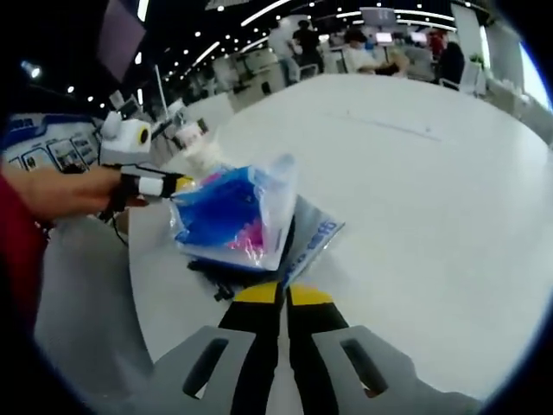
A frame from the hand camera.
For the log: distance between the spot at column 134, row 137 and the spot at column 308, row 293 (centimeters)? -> Roughly 27.1cm.
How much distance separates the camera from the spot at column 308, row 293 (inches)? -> Roughly 3.7in.
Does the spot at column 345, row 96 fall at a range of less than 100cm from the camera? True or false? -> True.
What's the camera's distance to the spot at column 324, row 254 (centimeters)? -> Roughly 18.1cm.
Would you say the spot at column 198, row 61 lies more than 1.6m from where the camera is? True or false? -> True.
